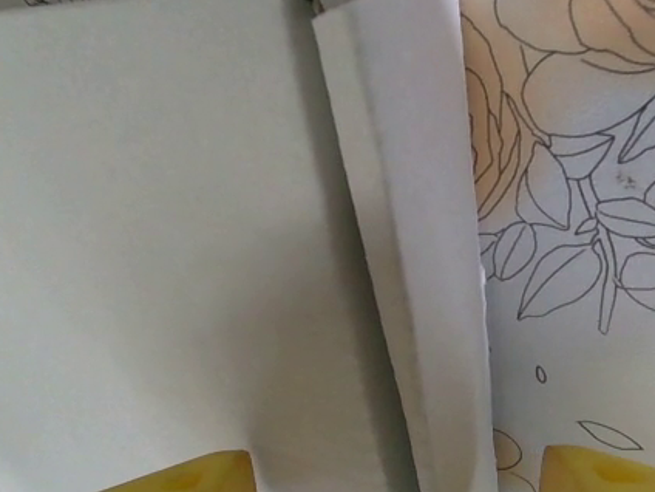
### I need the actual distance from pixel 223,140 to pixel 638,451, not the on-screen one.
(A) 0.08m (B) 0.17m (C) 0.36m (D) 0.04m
A

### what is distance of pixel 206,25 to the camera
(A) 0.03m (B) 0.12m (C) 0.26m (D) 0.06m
D

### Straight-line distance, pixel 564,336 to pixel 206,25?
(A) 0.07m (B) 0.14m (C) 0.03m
A

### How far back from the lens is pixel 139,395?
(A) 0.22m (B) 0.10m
B

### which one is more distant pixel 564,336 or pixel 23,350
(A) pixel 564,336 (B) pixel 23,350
B

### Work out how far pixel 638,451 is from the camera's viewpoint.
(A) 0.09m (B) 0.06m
A

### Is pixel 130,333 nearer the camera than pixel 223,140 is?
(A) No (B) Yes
A

